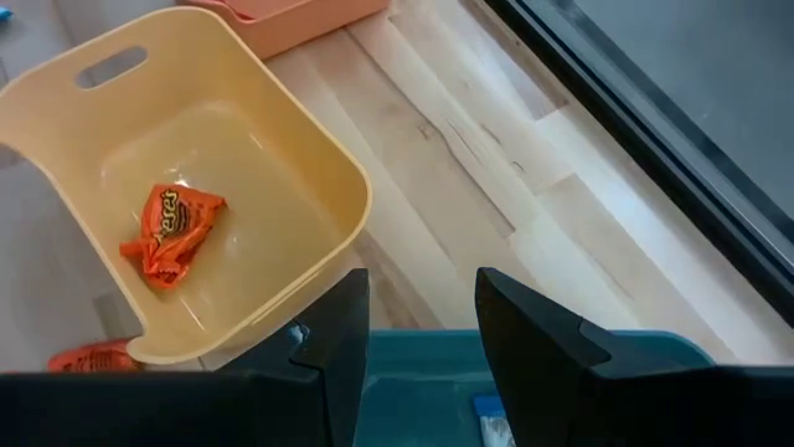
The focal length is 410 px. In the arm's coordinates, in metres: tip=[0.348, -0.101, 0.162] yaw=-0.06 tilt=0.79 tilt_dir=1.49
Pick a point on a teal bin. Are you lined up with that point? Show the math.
Teal bin: pixel (416, 395)
Spot straight below the gripper: (412, 341)
Offset right in the image ~ 0.006 m
Offset up in the image ~ -0.023 m
Image right, in the arm's axes = (cos(yaw), sin(yaw)) = (cos(-0.06), sin(-0.06)) = (0.998, -0.060)
Image up, in the arm's axes = (-sin(yaw), cos(yaw)) = (0.060, 0.998)
Move = offset right * image right + offset up * image up = 0.006 * (0.998, -0.060) + (-0.023) * (0.060, 0.998) = (0.005, -0.023) m
Goal = tip + move = (0.348, -0.101) + (0.005, -0.023) = (0.353, -0.124) m
Length of the move = sqrt(0.005**2 + (-0.023)**2) = 0.024 m
Lined up (within 0.02 m)? 0.024 >= 0.02, so no
